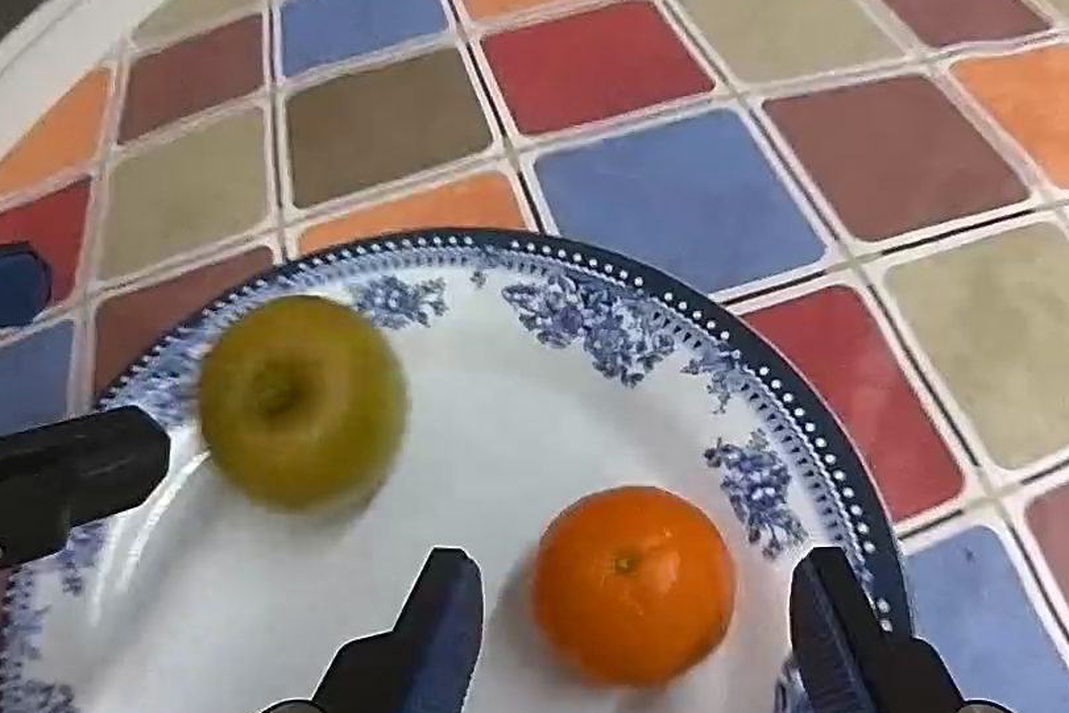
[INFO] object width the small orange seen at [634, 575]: 3.7 centimetres.
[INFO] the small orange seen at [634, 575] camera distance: 14.0 centimetres.
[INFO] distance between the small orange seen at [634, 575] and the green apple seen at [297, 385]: 7.6 centimetres.
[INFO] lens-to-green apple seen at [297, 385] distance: 15.4 centimetres.
